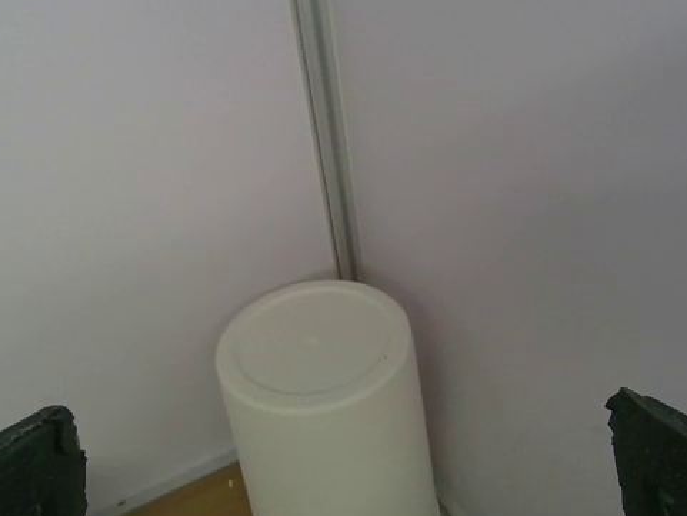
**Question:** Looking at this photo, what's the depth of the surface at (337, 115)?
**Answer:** 619 mm.

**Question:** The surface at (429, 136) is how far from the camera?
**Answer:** 478 mm.

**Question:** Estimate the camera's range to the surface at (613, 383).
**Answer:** 372 mm.

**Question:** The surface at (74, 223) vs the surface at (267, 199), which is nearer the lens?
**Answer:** The surface at (74, 223).

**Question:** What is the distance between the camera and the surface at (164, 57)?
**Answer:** 535 mm.

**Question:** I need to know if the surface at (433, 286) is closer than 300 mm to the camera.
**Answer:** Nope.

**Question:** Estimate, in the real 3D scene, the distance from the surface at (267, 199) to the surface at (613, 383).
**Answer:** 416 mm.

